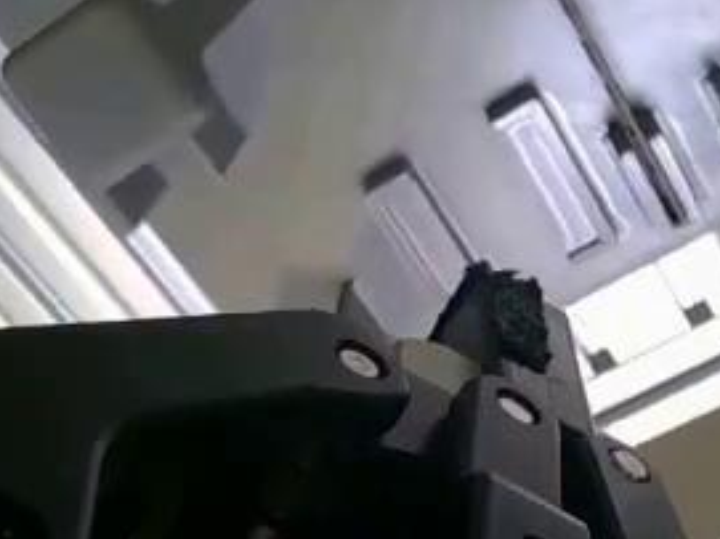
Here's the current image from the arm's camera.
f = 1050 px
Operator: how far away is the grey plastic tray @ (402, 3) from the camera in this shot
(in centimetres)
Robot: 32.6 centimetres.
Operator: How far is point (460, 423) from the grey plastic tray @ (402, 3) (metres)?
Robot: 0.236 metres.
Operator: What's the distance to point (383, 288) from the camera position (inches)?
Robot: 14.4 inches.
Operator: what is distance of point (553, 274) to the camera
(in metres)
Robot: 0.357 metres.
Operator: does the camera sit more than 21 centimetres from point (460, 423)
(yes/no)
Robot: No.
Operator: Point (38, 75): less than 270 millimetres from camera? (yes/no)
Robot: Yes.
